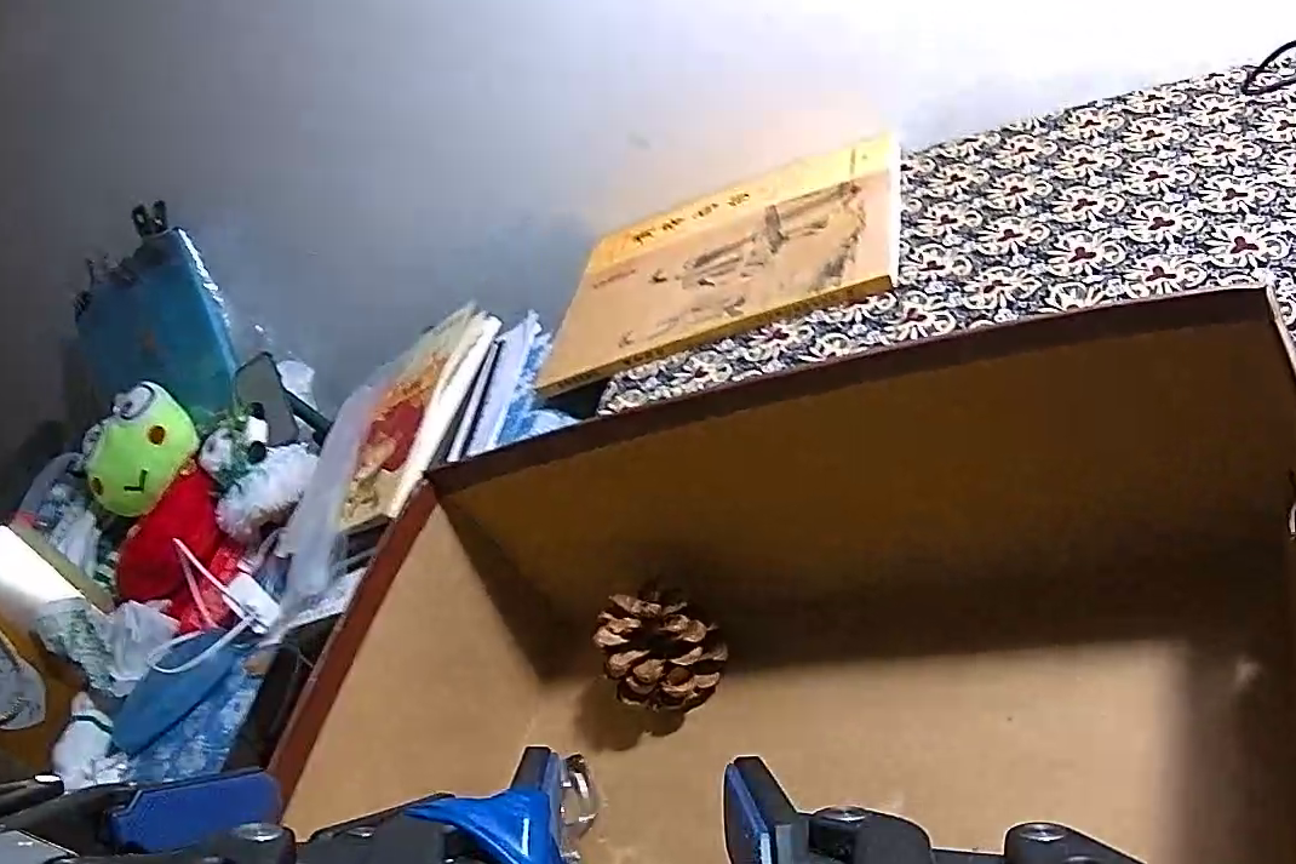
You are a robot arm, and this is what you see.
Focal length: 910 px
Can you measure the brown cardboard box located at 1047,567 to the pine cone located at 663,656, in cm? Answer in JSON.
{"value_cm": 14.9}

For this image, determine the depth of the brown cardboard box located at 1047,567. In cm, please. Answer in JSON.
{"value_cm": 30.5}

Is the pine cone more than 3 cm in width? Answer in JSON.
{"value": true}

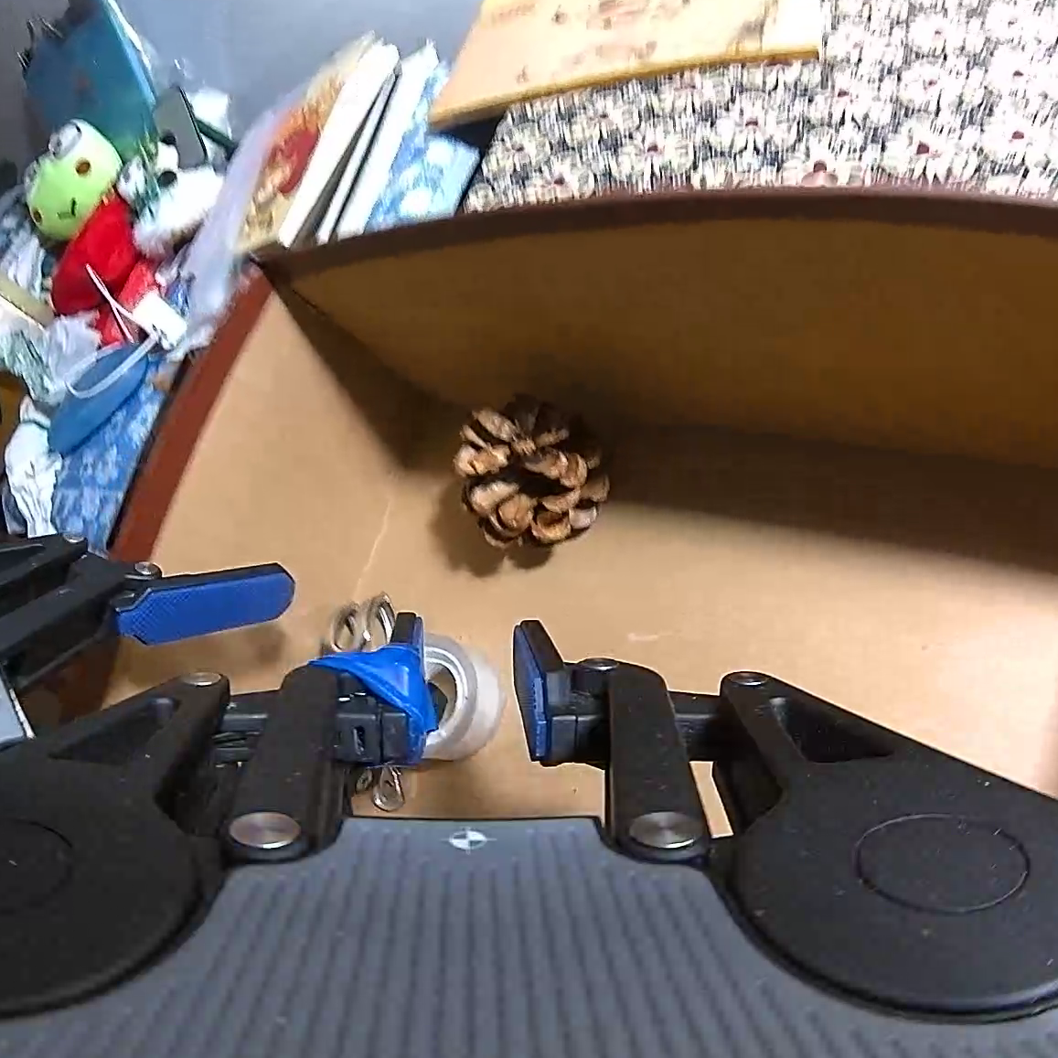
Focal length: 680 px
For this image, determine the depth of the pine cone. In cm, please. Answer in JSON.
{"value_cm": 21.7}

